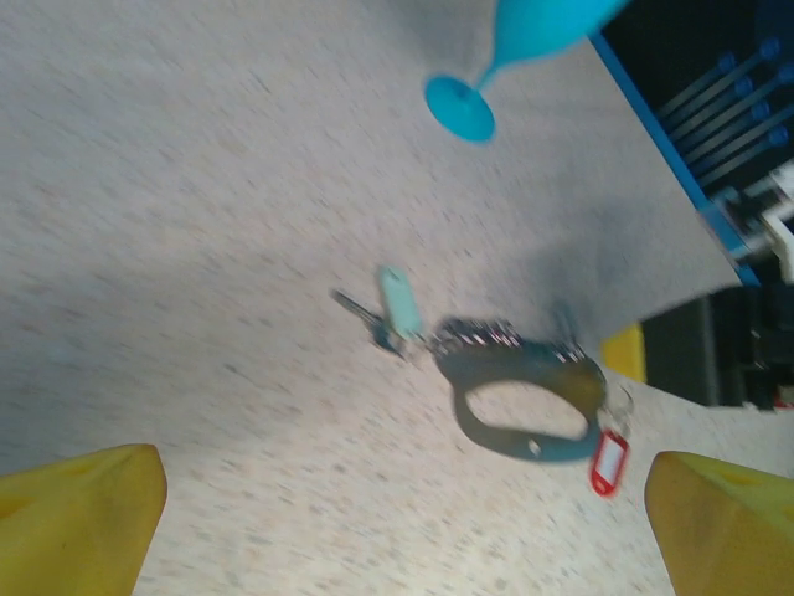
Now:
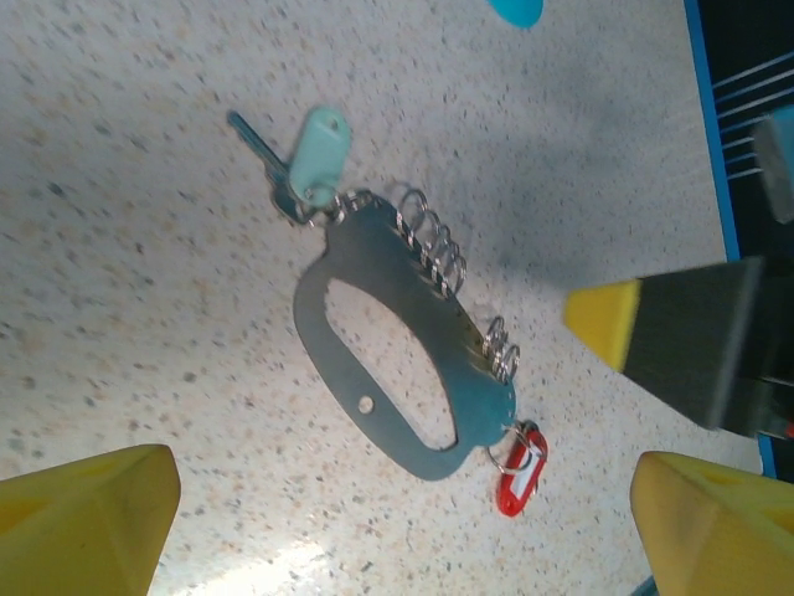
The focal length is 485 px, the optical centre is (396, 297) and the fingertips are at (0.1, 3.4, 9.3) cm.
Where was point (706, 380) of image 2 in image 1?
[699, 374]
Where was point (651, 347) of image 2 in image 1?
[660, 362]
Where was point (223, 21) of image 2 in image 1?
[290, 223]
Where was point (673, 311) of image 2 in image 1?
[666, 334]
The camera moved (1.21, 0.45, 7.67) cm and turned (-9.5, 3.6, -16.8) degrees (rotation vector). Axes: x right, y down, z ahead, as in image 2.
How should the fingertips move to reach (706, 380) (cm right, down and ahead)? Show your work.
In image 1: (699, 374)
Lens distortion: small
Corrected for the turn = (699, 374) rotated by (9.5, -3.6, 16.8) degrees = (630, 368)
Parallax in x = 630 − 706 = -76 px
Pixels from centre = 630 − 396 = 234 px
Depth = (focal length × move right − pixels from centre × move ahead) ÷ parallax = (485 × 1.21 − 234 × 7.67) ÷ (-76) = (586.85 − 1794.78) ÷ (-76) = -1207.93 ÷ (-76) = 15.9 cm
Right of the camera = (x − centre x) × depth ÷ focal length = (706 − 396) × 15.9 ÷ 485 = 10.2 cm
Down from the camera = (y − centre y) × depth ÷ focal length = (380 − 297) × 15.9 ÷ 485 = 2.7 cm
From the fingertips = (right, down, depth) − fingertips = (10.2, 2.7, 15.9) − (0.1, 3.4, 9.3) = (10.1, -0.7, 6.6) cm
Between the fingers? no
